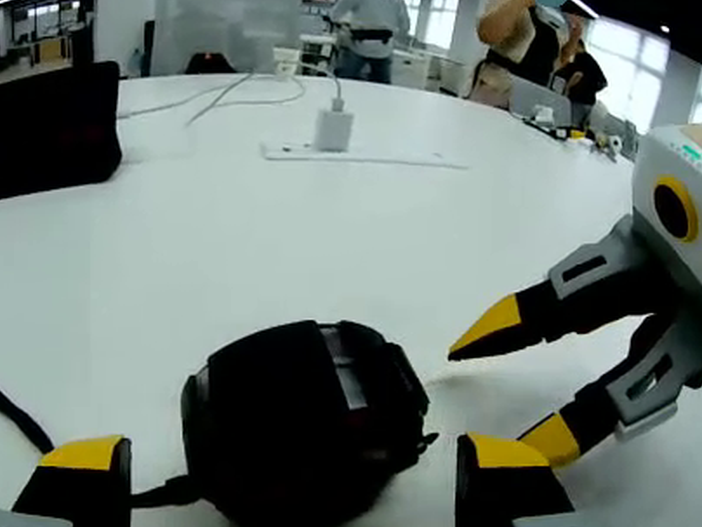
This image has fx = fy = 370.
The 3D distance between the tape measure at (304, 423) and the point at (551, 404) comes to 8 inches.
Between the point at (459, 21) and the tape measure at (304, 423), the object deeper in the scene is the point at (459, 21).
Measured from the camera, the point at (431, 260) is 12 inches away.
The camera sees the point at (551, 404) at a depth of 8 inches.
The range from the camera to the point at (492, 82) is 50 inches.
